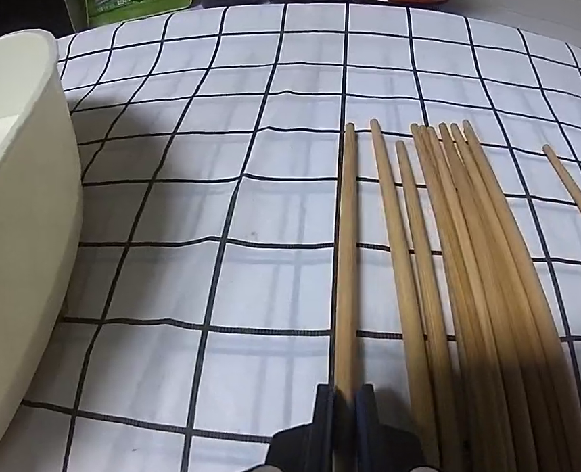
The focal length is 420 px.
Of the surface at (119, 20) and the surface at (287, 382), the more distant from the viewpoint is the surface at (119, 20).
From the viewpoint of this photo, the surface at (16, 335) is 115 millimeters away.
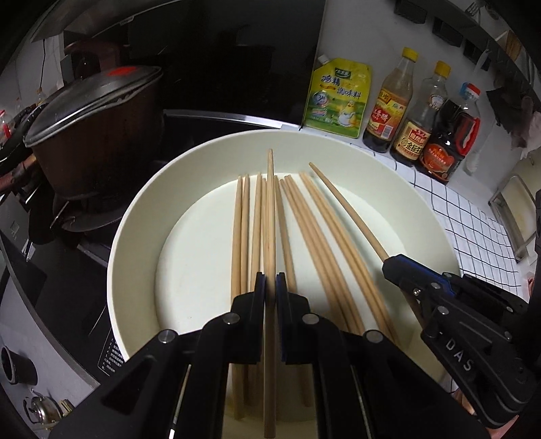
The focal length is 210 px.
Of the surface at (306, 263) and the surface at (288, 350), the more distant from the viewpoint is the surface at (306, 263).
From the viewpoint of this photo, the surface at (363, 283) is 171 millimeters away.
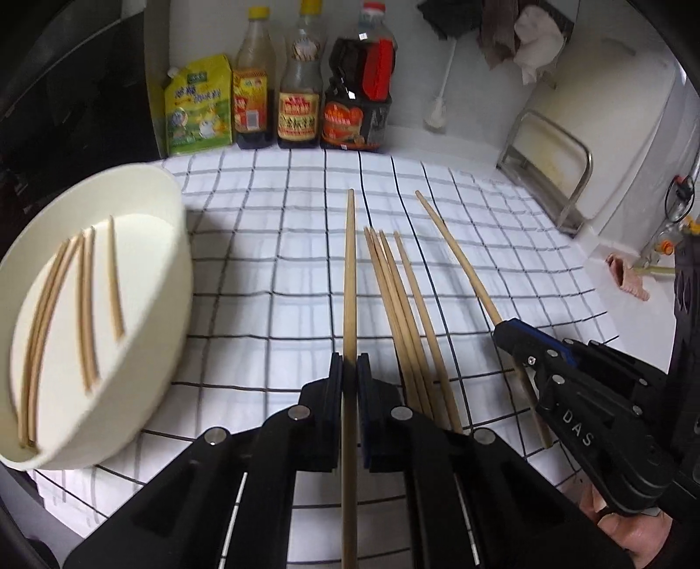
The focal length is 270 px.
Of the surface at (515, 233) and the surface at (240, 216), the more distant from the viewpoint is the surface at (515, 233).
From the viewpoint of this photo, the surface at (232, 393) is 158 millimeters away.
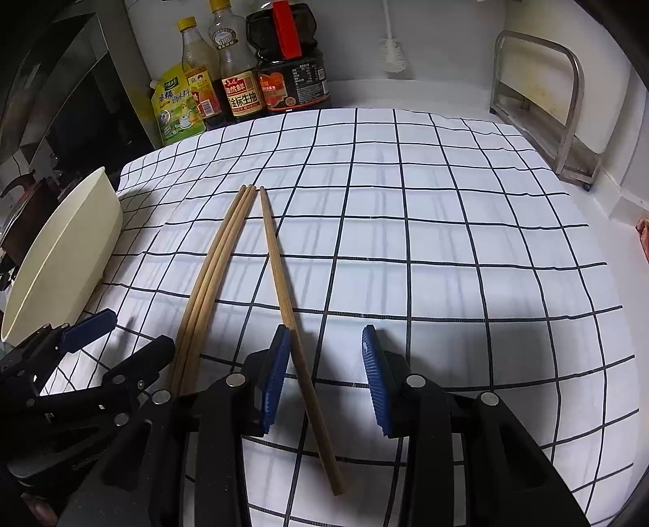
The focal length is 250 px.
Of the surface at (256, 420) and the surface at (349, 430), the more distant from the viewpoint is the surface at (349, 430).
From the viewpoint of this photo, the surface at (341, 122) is 258 millimeters away.
